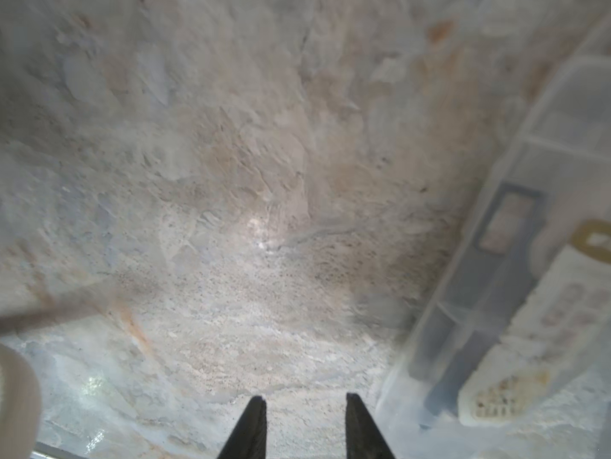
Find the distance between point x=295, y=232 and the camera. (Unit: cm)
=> 9.9cm
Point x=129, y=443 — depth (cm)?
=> 17.2cm
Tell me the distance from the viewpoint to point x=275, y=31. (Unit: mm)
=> 77mm
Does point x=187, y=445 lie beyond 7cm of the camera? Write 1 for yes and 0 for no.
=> 1
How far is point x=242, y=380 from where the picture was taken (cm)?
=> 13.4cm
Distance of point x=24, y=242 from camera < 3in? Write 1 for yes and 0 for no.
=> 0
